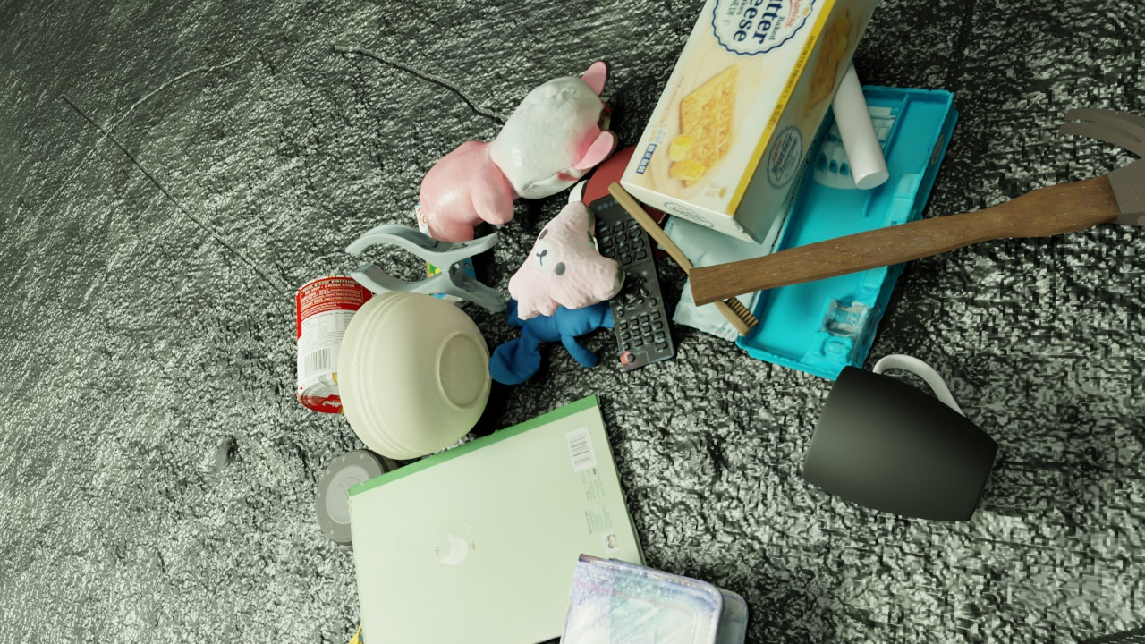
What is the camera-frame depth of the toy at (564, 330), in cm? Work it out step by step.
Opposite edges: (490, 358), (598, 358)
Actual span across the view ≈ 9.3 cm
Span in pixels = 598 − 490 = 108 px
Focal length ≈ 820 px
Distance from the camera = focal length × actual span ÷ span in pixels = 820 × 9.3 ÷ 108 = 70.6 cm
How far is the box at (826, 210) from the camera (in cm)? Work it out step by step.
Opposite edges: (902, 87), (788, 366)
Actual span across the view ≈ 23.4 cm
Span in pixels = √((902 − 788)² + (366 − 87)²) = 301 px
Distance from the camera = focal length × actual span ÷ span in pixels = 820 × 23.4 ÷ 301 = 63.7 cm
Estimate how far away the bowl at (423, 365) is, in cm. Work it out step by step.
Opposite edges: (413, 292), (413, 458)
Actual span across the view ≈ 14.4 cm
Span in pixels = 458 − 292 = 166 px
Distance from the camera = focal length × actual span ÷ span in pixels = 820 × 14.4 ÷ 166 = 71.1 cm
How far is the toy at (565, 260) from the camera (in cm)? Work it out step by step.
Opposite edges: (518, 317), (619, 264)
Actual span across the view ≈ 9.2 cm
Span in pixels = √((619 − 518)² + (317 − 264)²) = 114 px
Distance from the camera = focal length × actual span ÷ span in pixels = 820 × 9.2 ÷ 114 = 66.2 cm
